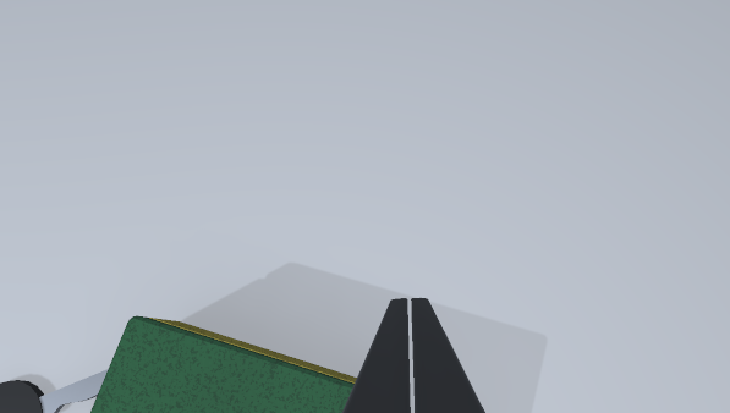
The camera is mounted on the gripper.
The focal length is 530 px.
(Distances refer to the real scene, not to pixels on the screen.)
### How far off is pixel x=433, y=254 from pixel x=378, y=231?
In the real scene, pixel x=378, y=231 and pixel x=433, y=254 are separated by 0.9 in, point to point.

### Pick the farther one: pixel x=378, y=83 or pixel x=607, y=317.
When pixel x=378, y=83 and pixel x=607, y=317 are compared by camera distance, the farther is pixel x=378, y=83.

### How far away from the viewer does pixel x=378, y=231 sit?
The distance from the camera to pixel x=378, y=231 is 7.6 in.

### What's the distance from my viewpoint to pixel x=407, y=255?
The estimated depth of pixel x=407, y=255 from the camera is 7.5 in.

